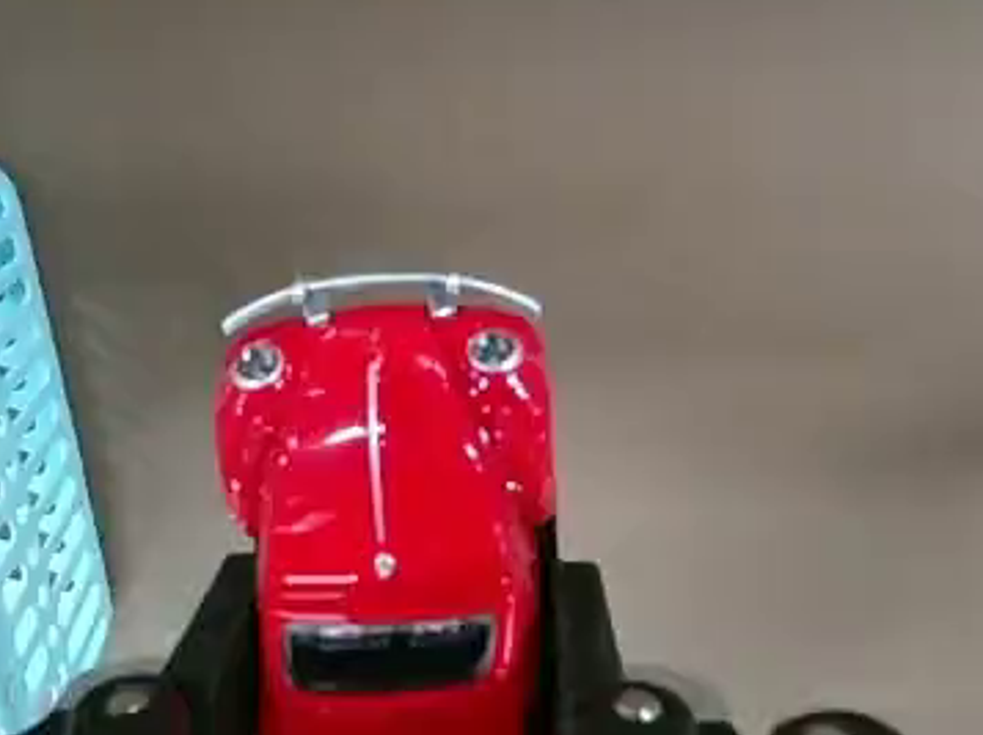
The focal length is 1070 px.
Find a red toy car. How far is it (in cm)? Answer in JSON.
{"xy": [386, 428], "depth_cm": 13.6}
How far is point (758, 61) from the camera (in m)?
0.462
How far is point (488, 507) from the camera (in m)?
0.134
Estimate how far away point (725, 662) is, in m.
0.548
